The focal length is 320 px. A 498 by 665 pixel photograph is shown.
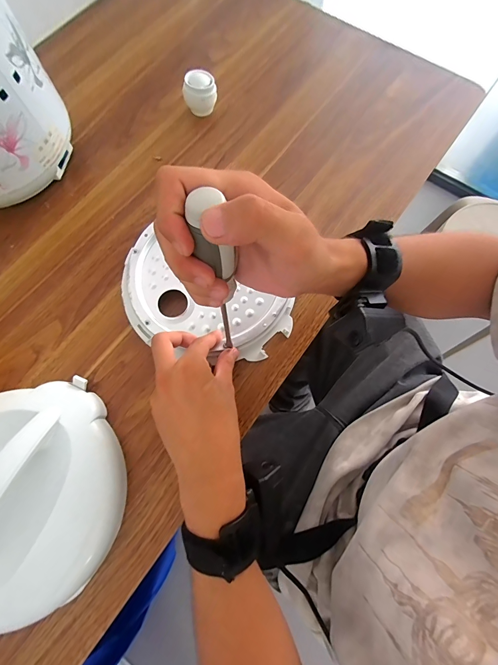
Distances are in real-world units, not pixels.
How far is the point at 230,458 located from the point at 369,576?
0.15 meters

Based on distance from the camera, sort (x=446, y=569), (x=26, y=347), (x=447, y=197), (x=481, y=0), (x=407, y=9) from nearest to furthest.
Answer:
(x=446, y=569) < (x=26, y=347) < (x=481, y=0) < (x=407, y=9) < (x=447, y=197)

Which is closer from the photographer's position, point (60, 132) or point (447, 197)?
point (60, 132)

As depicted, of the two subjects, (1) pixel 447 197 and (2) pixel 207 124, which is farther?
(1) pixel 447 197

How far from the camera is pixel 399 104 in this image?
45.8cm

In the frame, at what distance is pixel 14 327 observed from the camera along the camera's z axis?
0.36 meters

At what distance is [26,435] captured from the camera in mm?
298

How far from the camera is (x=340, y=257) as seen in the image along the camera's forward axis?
21.5cm

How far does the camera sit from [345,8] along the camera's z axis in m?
1.08

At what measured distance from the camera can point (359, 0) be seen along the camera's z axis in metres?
0.99

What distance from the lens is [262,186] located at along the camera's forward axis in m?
0.18

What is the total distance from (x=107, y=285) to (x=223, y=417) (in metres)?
0.23

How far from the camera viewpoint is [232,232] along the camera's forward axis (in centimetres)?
15.0

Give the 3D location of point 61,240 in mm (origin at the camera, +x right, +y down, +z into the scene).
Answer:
(-233, -113, 393)

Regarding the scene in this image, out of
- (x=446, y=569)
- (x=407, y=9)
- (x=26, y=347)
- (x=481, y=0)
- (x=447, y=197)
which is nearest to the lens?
(x=446, y=569)

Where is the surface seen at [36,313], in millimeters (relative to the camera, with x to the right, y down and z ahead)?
(-247, -22, 368)

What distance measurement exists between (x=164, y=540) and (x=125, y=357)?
18.6 cm

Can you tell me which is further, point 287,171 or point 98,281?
point 287,171

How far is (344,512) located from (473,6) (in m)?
1.20

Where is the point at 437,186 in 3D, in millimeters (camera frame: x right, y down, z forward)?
(760, -589, 1281)

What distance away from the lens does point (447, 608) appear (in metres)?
0.20

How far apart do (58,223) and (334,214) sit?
1.155ft

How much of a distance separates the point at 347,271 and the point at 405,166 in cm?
30.7
